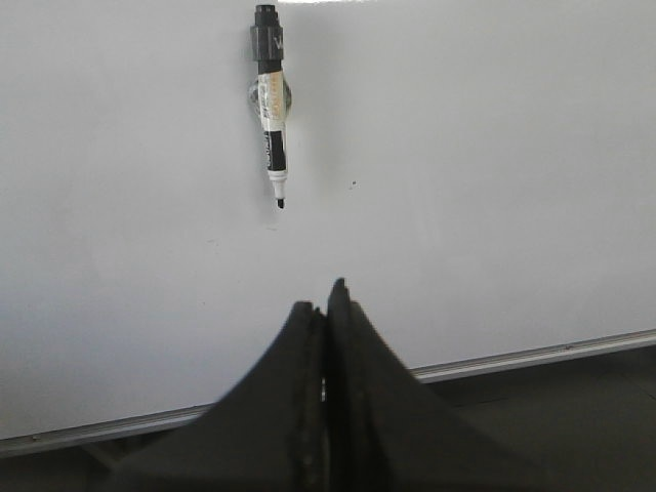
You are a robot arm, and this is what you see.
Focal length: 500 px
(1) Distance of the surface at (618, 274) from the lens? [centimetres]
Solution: 45.3 cm
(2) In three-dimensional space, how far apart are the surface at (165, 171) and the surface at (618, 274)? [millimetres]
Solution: 396 mm
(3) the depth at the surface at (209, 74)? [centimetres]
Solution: 34.9 cm
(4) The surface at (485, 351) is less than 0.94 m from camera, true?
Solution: yes
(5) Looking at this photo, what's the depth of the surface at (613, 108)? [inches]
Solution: 15.6 in
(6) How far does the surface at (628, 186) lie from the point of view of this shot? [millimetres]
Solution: 421 mm
